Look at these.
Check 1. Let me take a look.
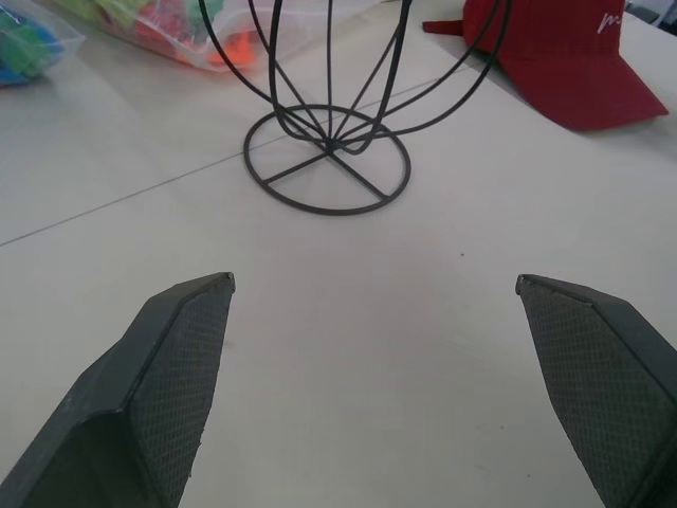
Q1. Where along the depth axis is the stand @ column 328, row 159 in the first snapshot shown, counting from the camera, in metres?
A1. 0.323

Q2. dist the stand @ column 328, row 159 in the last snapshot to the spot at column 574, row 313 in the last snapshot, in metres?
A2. 0.265

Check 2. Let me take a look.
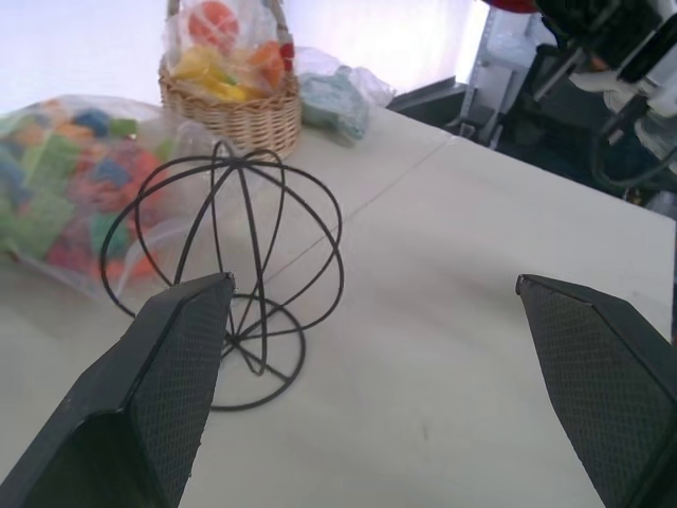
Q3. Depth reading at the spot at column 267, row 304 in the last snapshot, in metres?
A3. 0.417

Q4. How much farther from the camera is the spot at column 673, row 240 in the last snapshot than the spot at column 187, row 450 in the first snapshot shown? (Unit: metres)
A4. 0.551

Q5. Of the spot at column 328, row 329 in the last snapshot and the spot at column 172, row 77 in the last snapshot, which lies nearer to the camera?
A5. spot at column 328, row 329 in the last snapshot

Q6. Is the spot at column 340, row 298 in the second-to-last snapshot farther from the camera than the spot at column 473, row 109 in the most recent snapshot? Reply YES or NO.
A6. NO

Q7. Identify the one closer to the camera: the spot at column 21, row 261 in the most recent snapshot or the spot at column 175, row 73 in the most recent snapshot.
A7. spot at column 21, row 261 in the most recent snapshot

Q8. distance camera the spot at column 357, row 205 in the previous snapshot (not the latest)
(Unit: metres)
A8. 0.296

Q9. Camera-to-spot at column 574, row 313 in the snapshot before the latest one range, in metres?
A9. 0.078

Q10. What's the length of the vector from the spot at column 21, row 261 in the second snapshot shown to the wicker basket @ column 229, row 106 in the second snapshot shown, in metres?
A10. 0.300

